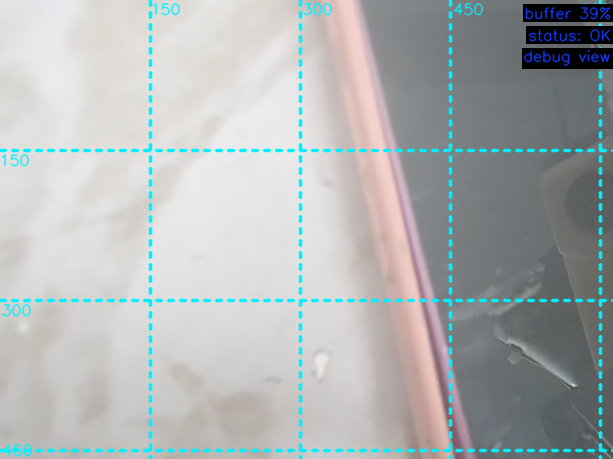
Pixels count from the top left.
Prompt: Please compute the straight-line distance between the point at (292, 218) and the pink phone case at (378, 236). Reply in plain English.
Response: The distance separating the point at (292, 218) and the pink phone case at (378, 236) is roughly 13 millimetres.

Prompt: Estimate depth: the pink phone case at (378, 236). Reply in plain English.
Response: The pink phone case at (378, 236) is at a depth of 94 millimetres.

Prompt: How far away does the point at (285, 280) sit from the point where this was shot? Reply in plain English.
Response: From where the picture was taken, the point at (285, 280) is about 91 millimetres away.

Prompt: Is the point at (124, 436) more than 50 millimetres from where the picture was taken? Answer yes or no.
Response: Yes

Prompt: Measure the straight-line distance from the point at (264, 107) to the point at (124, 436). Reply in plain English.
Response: The 3D distance between the point at (264, 107) and the point at (124, 436) comes to 45 millimetres.

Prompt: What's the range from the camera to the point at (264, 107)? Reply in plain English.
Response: Measured from the camera, the point at (264, 107) is 91 millimetres away.

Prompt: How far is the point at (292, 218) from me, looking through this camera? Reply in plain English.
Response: Looking through the camera, the point at (292, 218) is about 91 millimetres away.

